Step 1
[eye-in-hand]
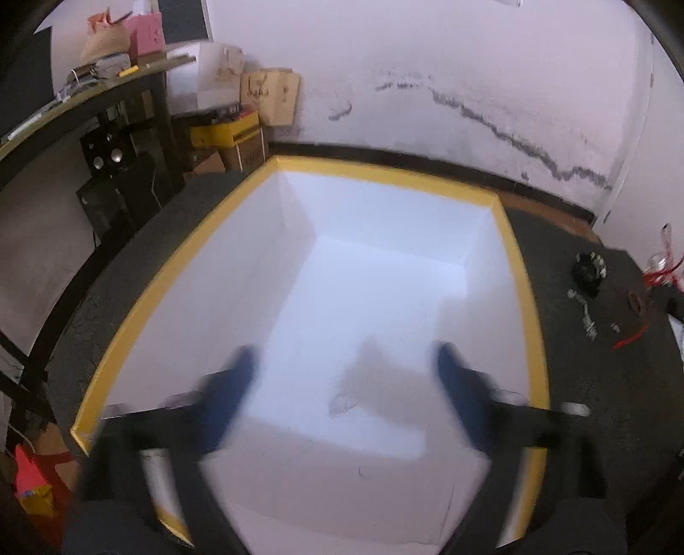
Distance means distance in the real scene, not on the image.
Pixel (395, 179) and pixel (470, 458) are 0.265 m apart.
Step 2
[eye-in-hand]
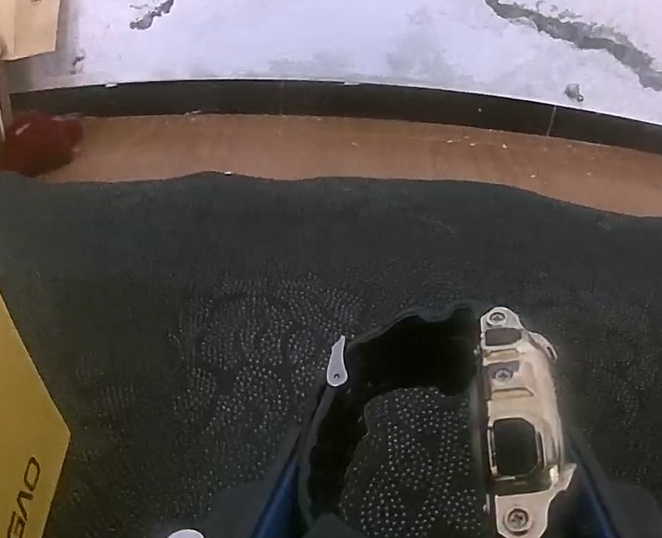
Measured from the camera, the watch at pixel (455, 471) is 0.198 m away.
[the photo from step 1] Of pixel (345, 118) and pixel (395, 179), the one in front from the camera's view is pixel (395, 179).
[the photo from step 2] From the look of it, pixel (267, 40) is 1.364 m from the camera.
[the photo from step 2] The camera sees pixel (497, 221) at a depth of 0.334 m.
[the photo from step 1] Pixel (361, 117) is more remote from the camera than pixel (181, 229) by 0.973 m.
